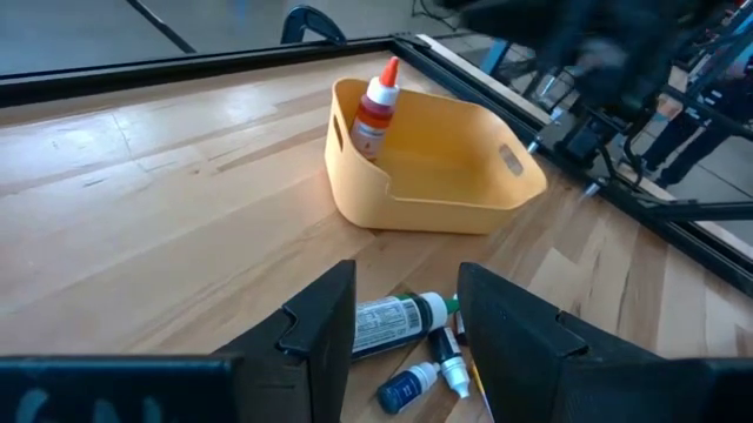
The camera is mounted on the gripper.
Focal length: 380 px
Prompt: Which way to the yellow tray near <453, 175> from the tool tip, left or right?
Response: Right.

